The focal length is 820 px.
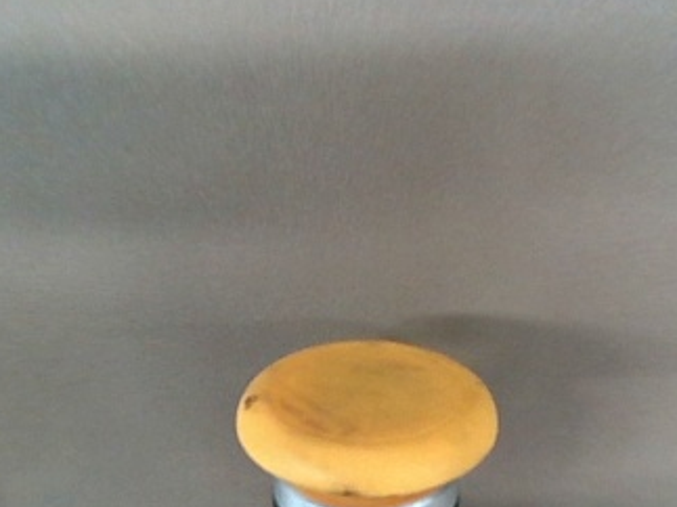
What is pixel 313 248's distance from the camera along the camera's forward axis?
0.154 metres

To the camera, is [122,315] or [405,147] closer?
[405,147]

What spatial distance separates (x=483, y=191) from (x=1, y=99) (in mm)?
89

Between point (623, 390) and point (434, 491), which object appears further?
point (623, 390)

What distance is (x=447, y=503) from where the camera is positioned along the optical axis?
0.120 meters

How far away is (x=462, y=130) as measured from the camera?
14.2 cm

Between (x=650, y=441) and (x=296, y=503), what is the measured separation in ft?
0.257

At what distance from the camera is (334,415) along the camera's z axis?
11.5 centimetres

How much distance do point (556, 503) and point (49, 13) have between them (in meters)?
0.134

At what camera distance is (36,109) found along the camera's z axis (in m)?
0.155

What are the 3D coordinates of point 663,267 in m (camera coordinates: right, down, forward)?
(0.059, 0.002, 0.143)

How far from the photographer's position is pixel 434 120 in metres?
0.142

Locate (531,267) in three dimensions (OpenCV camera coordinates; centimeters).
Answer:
(3.6, 0.3, 14.7)

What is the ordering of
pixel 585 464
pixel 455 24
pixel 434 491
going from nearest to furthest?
pixel 434 491 < pixel 455 24 < pixel 585 464

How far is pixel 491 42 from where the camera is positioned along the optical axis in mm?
136

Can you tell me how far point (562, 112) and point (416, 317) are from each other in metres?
0.047

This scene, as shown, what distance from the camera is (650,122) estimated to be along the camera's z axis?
0.444ft

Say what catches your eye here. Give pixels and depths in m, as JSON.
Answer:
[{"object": "orange-yellow cap", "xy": [363, 415], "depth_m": 0.115}]
